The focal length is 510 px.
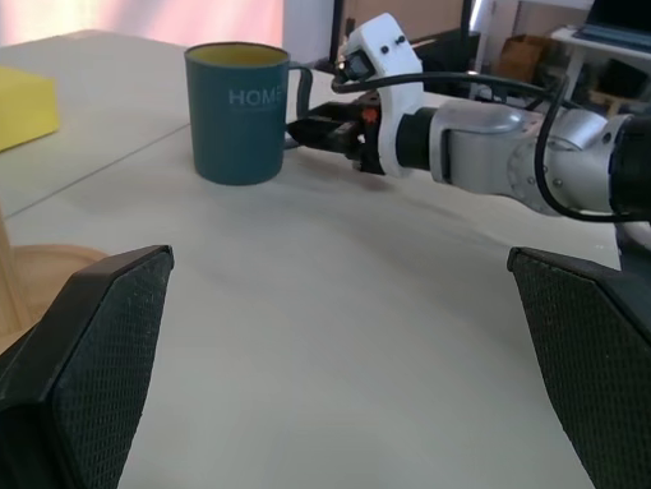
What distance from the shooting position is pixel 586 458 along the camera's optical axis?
7.9 centimetres

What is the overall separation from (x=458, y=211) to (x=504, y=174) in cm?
6.7

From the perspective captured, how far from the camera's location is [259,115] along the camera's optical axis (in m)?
0.37

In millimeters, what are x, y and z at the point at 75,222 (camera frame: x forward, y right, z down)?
(340, -173, -15)

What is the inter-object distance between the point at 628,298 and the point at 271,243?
0.28 m

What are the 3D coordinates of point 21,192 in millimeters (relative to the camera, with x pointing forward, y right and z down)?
(367, -231, -40)

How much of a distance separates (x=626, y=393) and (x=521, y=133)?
0.28m

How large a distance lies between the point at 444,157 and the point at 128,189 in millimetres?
239

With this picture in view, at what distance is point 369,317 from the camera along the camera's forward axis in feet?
0.94

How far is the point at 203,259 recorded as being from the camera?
0.32 m

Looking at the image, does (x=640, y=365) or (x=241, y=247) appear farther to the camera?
(x=241, y=247)

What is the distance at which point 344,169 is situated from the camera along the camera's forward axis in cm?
44.0

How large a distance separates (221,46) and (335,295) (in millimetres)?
236

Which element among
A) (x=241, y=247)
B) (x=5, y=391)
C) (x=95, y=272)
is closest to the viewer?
(x=5, y=391)

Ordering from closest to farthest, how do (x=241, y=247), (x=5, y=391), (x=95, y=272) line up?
(x=5, y=391) < (x=95, y=272) < (x=241, y=247)

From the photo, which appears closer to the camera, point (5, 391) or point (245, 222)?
point (5, 391)

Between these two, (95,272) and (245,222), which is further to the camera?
(245,222)

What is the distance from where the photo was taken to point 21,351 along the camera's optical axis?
62mm

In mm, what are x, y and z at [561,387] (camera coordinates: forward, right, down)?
(85, 38, 23)

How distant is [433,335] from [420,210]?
0.442ft

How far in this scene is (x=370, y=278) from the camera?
0.31 metres

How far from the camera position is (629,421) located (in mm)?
67

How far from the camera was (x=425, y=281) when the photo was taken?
31.6 centimetres
